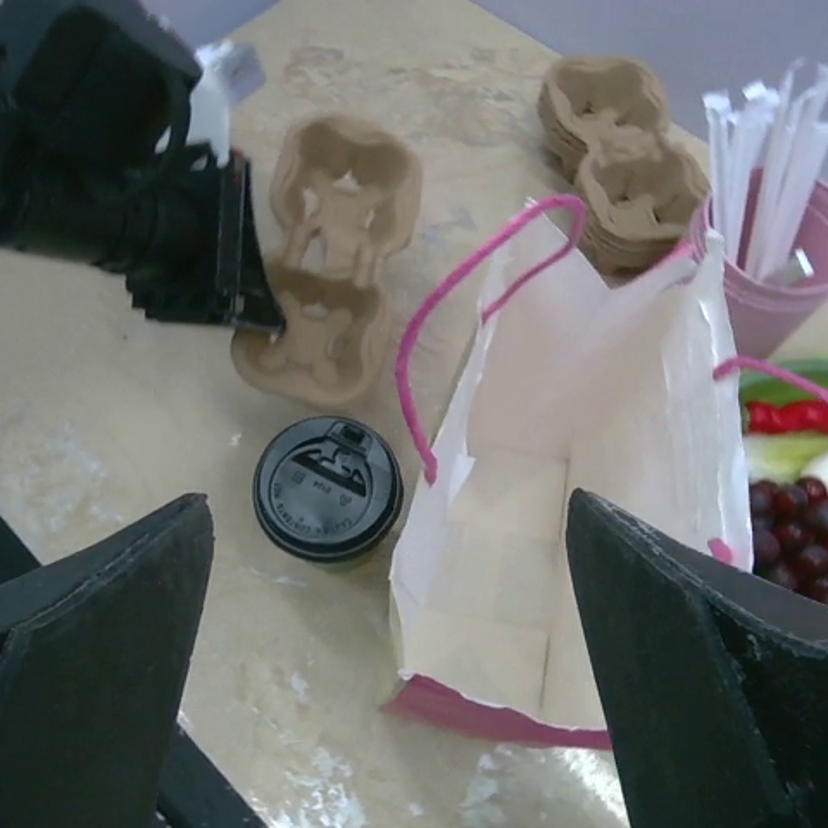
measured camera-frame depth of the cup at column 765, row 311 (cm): 43.6
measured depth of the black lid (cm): 39.9
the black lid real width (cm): 8.7
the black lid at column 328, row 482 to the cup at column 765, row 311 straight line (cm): 30.1
